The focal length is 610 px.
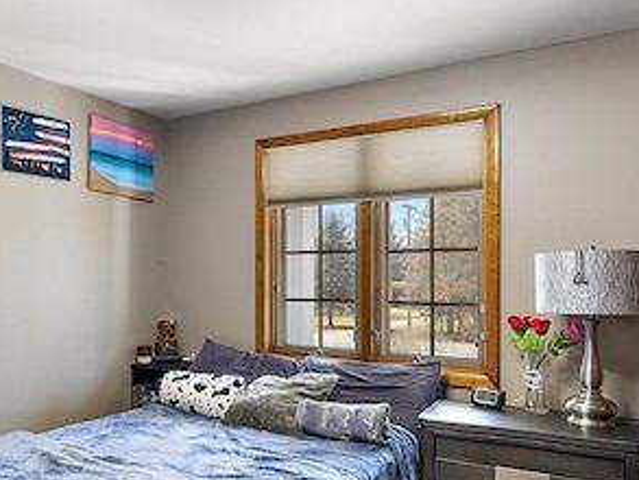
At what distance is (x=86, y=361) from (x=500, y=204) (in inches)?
97.4

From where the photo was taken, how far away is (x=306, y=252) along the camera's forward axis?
149 inches

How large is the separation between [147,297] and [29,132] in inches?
52.7

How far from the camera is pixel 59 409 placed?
3.28 metres

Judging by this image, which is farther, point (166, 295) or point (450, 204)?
point (166, 295)

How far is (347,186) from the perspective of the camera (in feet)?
11.9

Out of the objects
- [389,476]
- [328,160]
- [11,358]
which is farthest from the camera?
[328,160]

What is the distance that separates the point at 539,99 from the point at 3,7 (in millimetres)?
2484

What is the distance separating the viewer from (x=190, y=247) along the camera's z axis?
4072mm

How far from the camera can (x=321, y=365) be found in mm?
3234

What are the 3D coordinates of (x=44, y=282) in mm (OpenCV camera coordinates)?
(-1552, 240, 3237)

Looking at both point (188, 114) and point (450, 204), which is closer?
point (450, 204)

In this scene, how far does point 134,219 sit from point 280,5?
6.17ft

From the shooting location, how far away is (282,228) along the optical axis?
152 inches

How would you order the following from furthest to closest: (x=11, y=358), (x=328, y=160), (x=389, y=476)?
1. (x=328, y=160)
2. (x=11, y=358)
3. (x=389, y=476)

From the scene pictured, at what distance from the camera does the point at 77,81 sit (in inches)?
134

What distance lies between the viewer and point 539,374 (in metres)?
2.95

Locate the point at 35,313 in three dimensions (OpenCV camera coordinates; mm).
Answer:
(-1578, 405, 3173)

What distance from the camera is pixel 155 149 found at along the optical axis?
4.16 m

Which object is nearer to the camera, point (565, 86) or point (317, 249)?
point (565, 86)

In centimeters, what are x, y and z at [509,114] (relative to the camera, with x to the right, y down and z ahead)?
(91, -61, 324)

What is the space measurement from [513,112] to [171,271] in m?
2.34

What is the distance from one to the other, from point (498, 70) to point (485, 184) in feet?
1.85
